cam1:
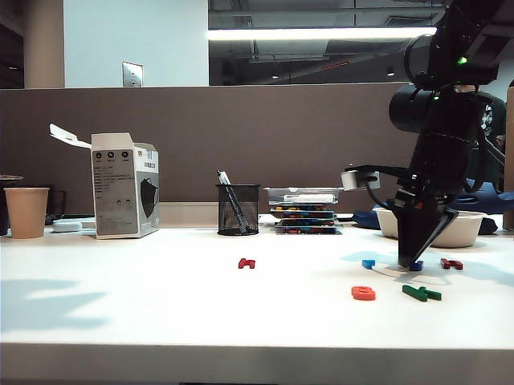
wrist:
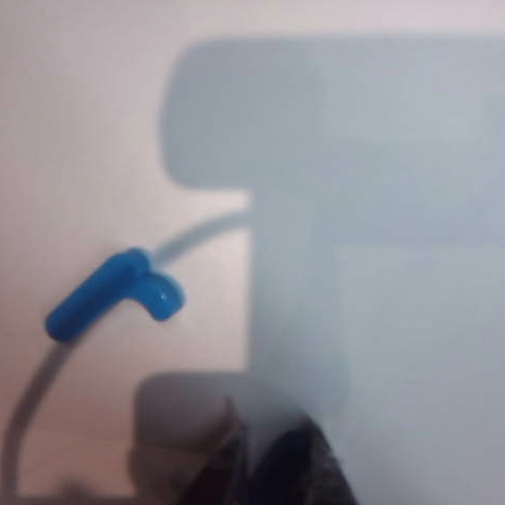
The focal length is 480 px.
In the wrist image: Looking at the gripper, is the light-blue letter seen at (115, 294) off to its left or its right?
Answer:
Going by the photo, left.
